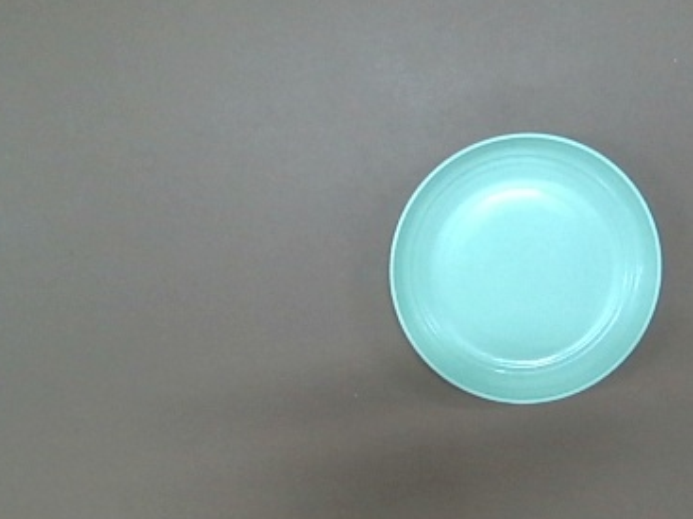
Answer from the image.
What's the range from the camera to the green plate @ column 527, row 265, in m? 0.549
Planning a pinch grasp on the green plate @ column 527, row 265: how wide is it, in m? 0.197
